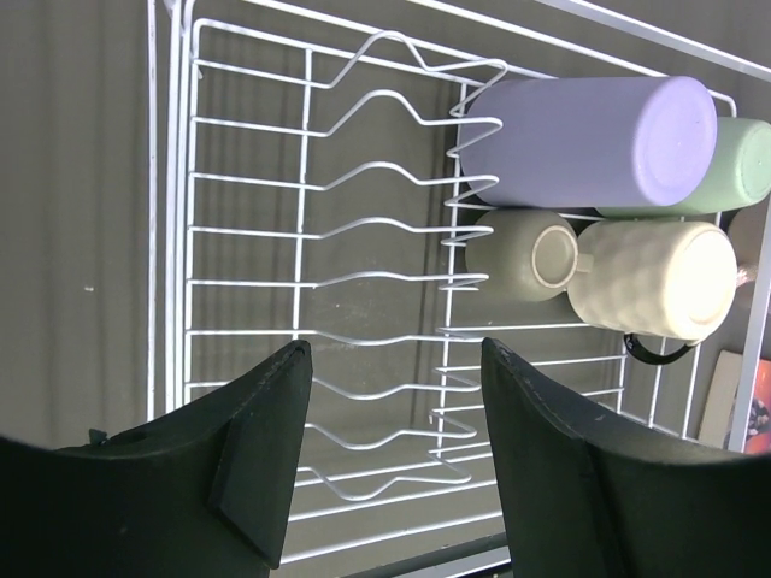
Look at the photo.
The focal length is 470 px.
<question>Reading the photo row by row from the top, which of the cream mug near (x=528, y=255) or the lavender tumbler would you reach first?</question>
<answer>The lavender tumbler.</answer>
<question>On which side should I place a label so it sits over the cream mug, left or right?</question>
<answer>Right.</answer>
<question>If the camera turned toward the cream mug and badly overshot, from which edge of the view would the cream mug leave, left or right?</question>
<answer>Left.</answer>
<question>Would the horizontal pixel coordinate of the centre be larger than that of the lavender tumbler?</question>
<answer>No.</answer>
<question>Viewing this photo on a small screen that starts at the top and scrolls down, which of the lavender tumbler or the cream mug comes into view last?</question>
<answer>The cream mug.</answer>
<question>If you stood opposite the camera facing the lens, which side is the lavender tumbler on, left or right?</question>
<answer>Left.</answer>
